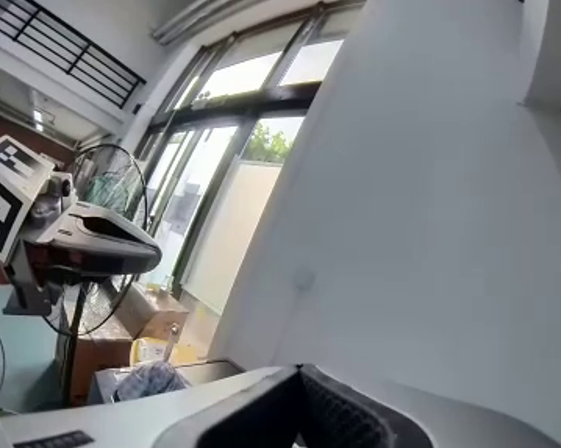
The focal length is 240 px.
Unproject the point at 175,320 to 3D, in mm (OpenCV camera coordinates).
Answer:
(-688, 609, 1403)

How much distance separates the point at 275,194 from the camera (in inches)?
48.91

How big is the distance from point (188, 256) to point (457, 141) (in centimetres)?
196.2

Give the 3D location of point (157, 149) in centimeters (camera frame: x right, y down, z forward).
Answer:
(-154.1, -94.9, 279.9)

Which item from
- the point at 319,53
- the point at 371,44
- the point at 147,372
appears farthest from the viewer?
the point at 319,53

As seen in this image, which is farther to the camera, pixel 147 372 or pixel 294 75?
pixel 294 75

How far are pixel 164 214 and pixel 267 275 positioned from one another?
1665 millimetres

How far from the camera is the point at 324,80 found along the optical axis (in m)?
1.360

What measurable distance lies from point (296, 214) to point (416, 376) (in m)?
0.858

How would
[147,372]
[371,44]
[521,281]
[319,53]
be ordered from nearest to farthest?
[147,372], [521,281], [371,44], [319,53]

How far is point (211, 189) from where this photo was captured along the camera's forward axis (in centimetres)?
201.5

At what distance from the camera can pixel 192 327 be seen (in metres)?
1.678

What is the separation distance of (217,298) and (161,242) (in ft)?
3.109

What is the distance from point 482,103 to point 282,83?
5.482ft

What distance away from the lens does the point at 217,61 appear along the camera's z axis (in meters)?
2.896

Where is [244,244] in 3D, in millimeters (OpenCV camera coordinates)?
(-253, 141, 1653)

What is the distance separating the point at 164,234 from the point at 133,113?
7.638 ft

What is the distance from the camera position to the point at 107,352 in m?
1.060

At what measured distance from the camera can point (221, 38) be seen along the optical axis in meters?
3.188

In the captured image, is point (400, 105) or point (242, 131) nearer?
point (400, 105)

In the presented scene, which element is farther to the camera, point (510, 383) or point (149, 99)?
point (149, 99)

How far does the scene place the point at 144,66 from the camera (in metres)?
3.449

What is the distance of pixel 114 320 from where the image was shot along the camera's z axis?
1.282 m
